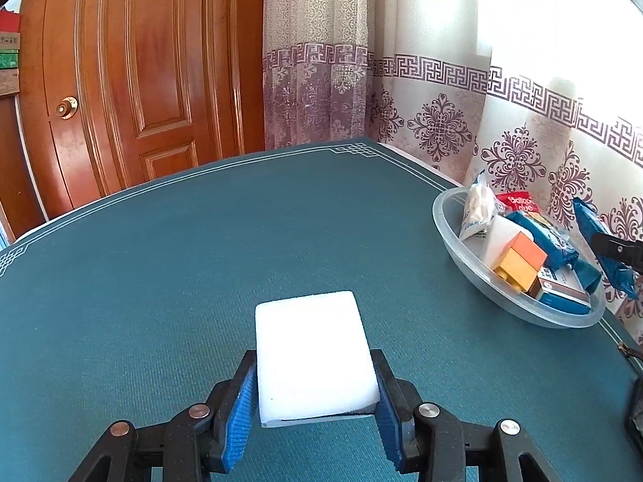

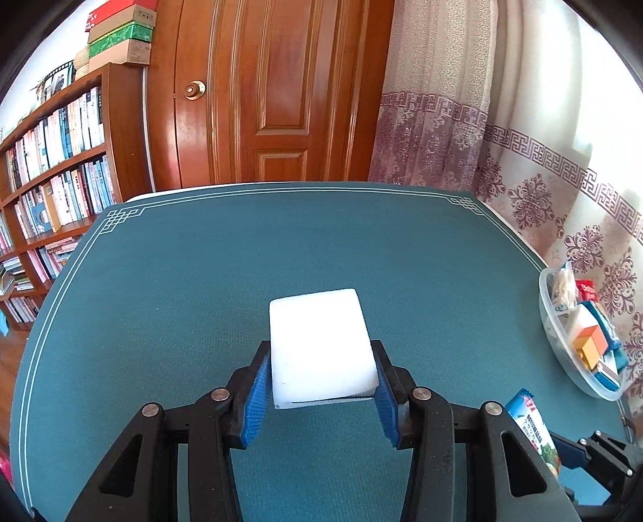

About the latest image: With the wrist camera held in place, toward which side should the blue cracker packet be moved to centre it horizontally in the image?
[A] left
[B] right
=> [A] left
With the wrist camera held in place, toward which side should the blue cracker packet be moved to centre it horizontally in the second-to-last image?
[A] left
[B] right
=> [A] left
